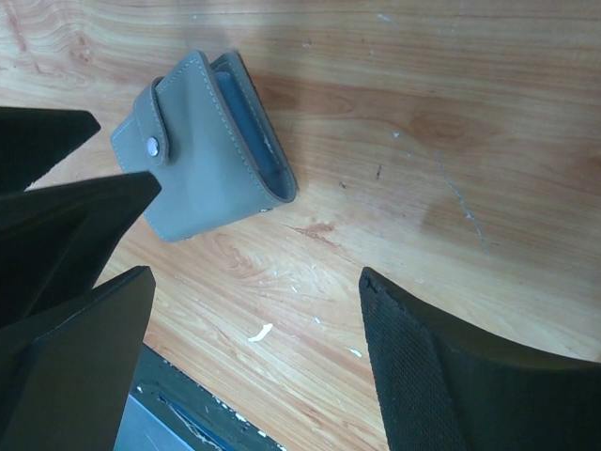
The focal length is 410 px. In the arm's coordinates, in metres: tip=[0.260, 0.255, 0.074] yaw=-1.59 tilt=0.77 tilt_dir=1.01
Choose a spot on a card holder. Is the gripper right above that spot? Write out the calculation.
Card holder: pixel (195, 136)
Going straight down, the gripper lands at: (333, 220)
Gap right in the picture ~ -0.063 m
Gap up in the picture ~ 0.034 m
Picture right, in the arm's axes = (cos(yaw), sin(yaw)) = (cos(-1.59), sin(-1.59)) = (-0.019, -1.000)
Picture up, in the arm's axes = (-sin(yaw), cos(yaw)) = (1.000, -0.019)
Move = gap right * picture right + gap up * picture up = -0.063 * (-0.019, -1.000) + 0.034 * (1.000, -0.019) = (0.035, 0.062) m
Target = tip + move = (0.260, 0.255) + (0.035, 0.062) = (0.295, 0.317) m
Distance to move = sqrt(0.035**2 + 0.062**2) = 0.071 m
Lined up (within 0.02 m)? 0.071 >= 0.02, so no
